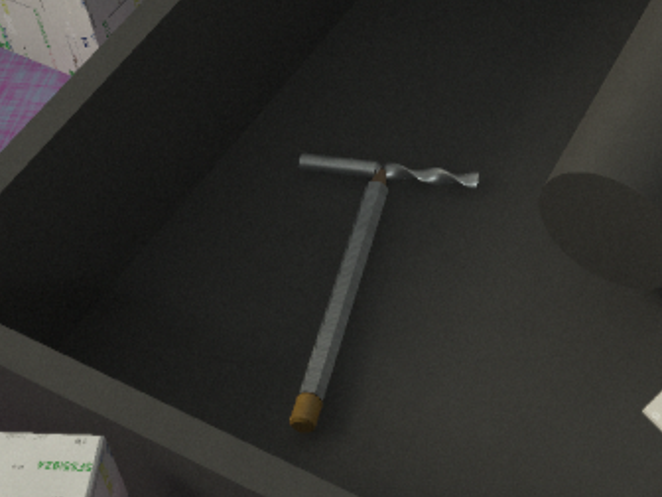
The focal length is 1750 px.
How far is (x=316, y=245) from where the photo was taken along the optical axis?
57.5 centimetres

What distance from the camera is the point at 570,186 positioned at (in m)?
0.514

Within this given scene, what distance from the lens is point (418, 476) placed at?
1.677 feet

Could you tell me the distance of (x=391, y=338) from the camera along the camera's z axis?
546 millimetres

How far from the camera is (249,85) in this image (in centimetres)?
60.7

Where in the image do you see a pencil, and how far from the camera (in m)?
[339,306], 0.546 m
